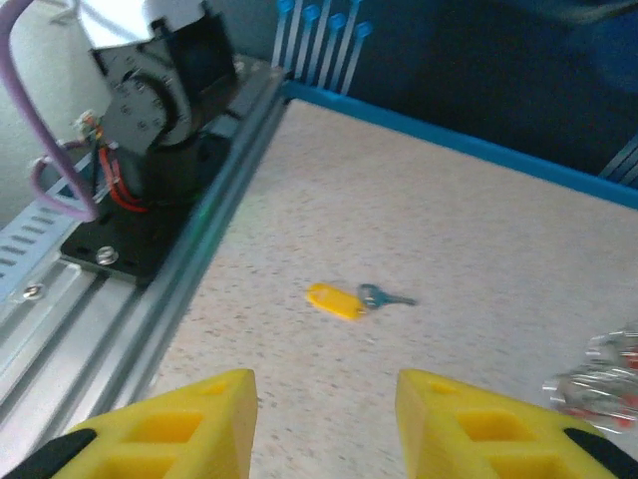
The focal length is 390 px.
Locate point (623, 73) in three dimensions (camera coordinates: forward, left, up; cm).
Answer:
(51.4, -40.3, 22.6)

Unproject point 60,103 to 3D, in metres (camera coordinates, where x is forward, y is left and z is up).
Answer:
(0.408, 0.275, 0.148)

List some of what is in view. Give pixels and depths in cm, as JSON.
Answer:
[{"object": "metal rail", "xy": [169, 299], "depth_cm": 29.0}, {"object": "yellow key", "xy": [337, 299], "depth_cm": 32.2}]

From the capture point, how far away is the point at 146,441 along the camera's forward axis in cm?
7.0

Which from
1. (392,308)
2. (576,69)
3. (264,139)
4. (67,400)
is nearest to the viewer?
(67,400)

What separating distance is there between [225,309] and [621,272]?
1.470ft

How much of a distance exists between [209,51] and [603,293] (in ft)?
1.47

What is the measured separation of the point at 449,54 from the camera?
1.749 ft

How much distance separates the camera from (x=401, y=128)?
0.58 metres

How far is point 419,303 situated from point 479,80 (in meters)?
0.38

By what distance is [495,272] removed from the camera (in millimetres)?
395

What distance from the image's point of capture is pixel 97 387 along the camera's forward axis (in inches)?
9.36

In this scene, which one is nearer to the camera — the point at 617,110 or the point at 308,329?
the point at 308,329

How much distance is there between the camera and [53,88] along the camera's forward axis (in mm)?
422

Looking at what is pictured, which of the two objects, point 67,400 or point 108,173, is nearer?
point 67,400

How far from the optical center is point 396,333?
1.040ft

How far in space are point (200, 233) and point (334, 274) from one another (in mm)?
122

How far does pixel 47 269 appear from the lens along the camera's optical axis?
280 mm
